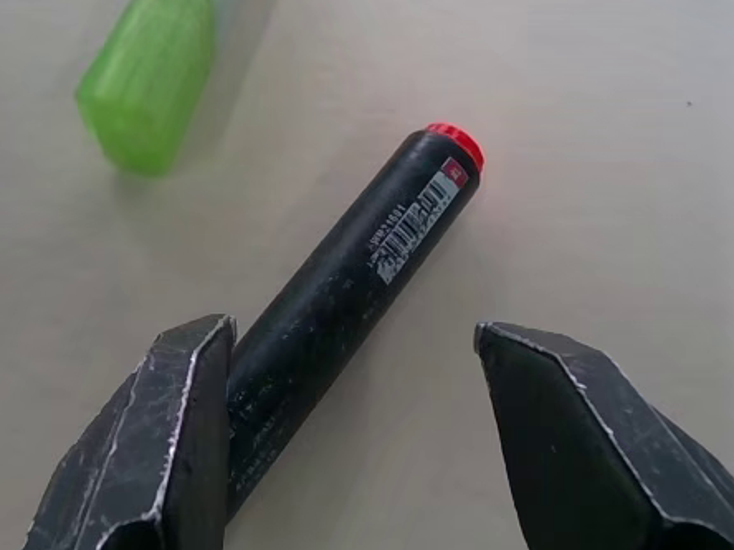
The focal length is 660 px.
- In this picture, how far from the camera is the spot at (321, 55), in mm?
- 152 millimeters
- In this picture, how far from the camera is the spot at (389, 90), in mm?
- 153 millimeters
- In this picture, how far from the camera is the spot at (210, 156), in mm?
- 137 millimeters
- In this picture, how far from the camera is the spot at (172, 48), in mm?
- 126 millimeters
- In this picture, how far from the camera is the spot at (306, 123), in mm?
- 145 millimeters
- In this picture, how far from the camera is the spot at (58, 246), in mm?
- 123 millimeters
